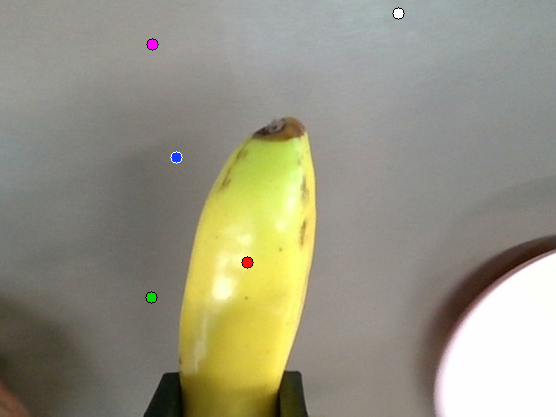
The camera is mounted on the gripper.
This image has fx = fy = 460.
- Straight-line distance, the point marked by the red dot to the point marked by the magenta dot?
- 18.4 cm.
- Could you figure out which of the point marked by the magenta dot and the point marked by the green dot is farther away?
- The point marked by the green dot.
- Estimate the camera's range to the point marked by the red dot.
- 12.6 cm.
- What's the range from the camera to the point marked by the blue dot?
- 28.1 cm.
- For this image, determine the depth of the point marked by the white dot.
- 26.6 cm.
